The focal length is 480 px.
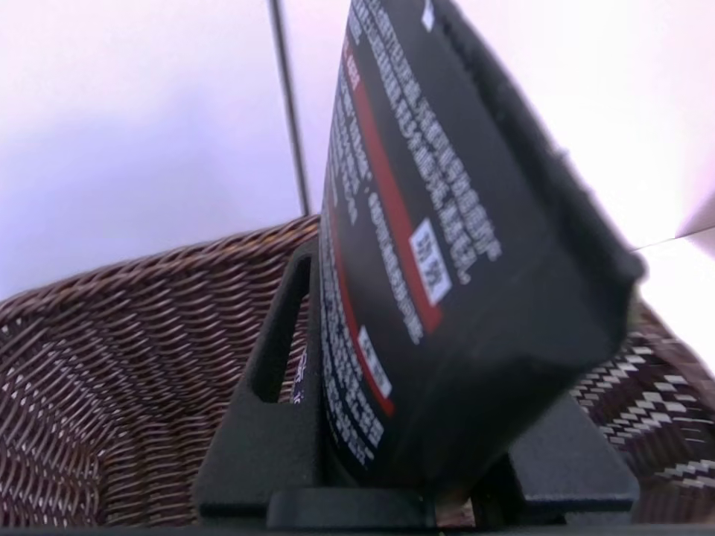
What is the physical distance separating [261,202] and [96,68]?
9.0 centimetres

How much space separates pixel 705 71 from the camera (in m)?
0.28

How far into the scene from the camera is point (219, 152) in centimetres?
21.3

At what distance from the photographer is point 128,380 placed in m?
0.26

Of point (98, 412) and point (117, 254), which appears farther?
point (98, 412)

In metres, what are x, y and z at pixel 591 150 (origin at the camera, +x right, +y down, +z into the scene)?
(0.138, -0.070, 0.288)

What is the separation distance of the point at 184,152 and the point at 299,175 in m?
0.06

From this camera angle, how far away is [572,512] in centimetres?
6.7

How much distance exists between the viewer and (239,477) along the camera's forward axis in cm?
6.8

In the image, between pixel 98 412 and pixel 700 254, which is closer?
pixel 98 412

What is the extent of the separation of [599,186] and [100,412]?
1.079ft

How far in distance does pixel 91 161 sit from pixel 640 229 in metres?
0.36

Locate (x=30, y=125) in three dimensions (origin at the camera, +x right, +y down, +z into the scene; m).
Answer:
(-0.127, -0.055, 0.181)

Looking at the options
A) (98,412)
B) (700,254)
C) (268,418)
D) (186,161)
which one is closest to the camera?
(268,418)

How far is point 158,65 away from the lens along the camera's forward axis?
0.18 meters

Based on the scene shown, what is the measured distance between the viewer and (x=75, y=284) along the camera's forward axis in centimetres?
22.2

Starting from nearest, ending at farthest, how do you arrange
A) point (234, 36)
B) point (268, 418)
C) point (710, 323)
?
1. point (268, 418)
2. point (234, 36)
3. point (710, 323)

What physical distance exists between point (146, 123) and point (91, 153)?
26 mm

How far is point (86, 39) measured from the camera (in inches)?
6.64

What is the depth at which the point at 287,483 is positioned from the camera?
0.07 metres

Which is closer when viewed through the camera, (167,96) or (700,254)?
(167,96)

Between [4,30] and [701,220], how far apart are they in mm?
449

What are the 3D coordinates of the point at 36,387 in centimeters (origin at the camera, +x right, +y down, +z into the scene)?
(-15.7, 5.8, 22.6)
